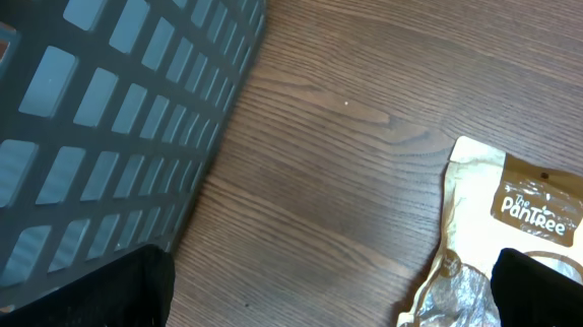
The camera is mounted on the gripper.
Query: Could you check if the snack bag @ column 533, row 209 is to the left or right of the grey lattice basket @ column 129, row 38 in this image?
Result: right
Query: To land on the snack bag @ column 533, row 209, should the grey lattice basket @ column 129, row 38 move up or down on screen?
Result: down
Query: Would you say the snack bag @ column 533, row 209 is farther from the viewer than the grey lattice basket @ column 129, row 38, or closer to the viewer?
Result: farther
